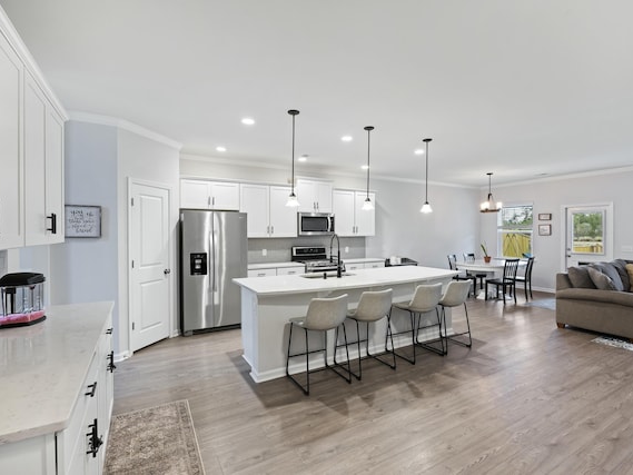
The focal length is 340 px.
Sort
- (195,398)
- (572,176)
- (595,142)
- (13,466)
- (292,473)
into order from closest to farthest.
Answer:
(13,466)
(292,473)
(195,398)
(595,142)
(572,176)

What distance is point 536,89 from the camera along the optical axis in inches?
119

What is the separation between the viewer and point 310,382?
325 centimetres

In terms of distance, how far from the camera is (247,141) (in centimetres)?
469

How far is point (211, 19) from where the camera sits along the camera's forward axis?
205cm

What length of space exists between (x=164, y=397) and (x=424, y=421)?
7.22ft

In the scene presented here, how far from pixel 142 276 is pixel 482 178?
24.2 ft

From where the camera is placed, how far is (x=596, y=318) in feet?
15.0

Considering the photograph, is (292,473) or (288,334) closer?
(292,473)

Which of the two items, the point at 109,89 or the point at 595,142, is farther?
the point at 595,142

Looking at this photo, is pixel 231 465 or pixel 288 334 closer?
pixel 231 465

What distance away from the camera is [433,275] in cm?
427

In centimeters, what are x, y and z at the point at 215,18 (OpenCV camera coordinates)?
(-61, -131, 204)

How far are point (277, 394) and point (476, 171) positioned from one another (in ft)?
20.3

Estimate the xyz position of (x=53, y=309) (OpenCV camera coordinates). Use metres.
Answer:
(-1.89, 0.52, 2.46)

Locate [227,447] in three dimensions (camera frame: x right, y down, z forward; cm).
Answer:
(-60, 143, 230)

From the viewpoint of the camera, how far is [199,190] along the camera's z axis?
513 centimetres

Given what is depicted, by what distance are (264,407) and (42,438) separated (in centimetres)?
195

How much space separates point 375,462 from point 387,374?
1.33 meters

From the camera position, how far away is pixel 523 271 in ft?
26.6

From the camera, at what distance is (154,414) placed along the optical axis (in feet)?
8.85

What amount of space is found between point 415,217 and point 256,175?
4054 millimetres

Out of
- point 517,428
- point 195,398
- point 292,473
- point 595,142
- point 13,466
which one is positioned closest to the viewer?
point 13,466
